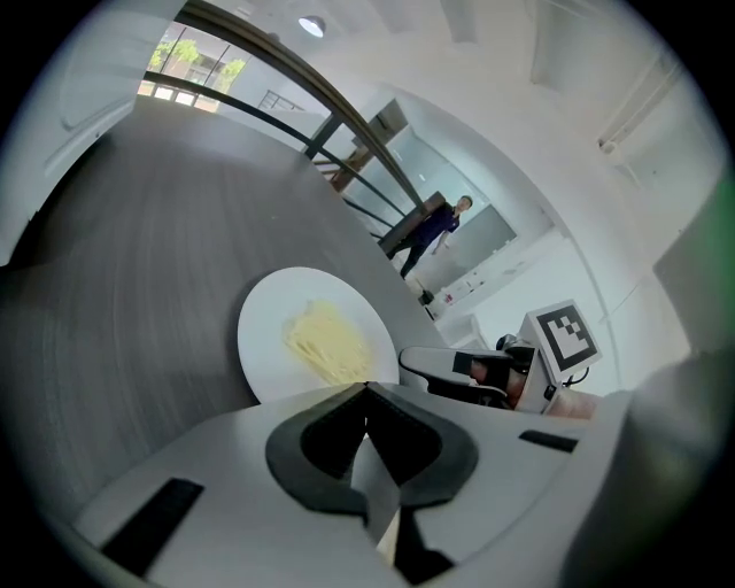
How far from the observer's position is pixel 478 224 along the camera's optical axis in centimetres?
319.9

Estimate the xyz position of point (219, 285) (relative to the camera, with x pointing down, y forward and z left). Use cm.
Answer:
(-0.9, 10.7, 10.8)

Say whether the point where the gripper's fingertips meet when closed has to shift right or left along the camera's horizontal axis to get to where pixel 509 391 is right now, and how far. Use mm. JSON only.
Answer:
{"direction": "right", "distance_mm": 116}

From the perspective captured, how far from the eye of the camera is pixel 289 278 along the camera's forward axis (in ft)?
0.477

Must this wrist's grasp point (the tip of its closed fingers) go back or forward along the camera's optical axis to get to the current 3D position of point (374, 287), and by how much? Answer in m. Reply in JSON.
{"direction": "forward", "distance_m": 0.182}

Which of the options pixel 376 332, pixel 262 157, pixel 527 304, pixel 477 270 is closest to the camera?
pixel 376 332

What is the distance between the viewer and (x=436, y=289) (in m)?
3.824

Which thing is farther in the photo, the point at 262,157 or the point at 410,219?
the point at 410,219

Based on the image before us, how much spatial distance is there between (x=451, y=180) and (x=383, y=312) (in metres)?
4.481

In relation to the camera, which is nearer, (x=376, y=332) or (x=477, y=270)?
(x=376, y=332)

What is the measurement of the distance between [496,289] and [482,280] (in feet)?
3.811

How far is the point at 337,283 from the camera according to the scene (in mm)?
183

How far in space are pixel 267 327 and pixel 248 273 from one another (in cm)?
5.4

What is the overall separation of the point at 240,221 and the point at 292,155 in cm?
45.4

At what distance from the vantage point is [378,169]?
387.5cm

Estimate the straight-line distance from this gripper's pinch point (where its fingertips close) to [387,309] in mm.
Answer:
176

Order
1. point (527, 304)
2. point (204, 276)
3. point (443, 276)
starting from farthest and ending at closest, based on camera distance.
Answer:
point (443, 276) → point (527, 304) → point (204, 276)

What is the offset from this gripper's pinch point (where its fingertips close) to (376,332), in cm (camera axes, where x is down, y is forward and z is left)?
(-1.3, 8.6, -0.4)

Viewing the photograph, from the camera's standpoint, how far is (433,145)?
3188 millimetres

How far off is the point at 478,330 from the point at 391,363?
5.256ft

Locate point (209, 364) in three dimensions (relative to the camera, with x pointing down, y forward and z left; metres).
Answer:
(0.039, 0.076, 0.090)

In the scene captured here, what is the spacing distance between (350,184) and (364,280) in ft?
16.620

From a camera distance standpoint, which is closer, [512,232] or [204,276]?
[204,276]

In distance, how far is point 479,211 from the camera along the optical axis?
10.299ft

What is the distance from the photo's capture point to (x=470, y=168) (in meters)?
2.848

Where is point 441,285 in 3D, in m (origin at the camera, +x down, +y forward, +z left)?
(-0.276, 3.761, -1.721)

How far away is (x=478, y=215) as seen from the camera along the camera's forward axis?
3.167 m
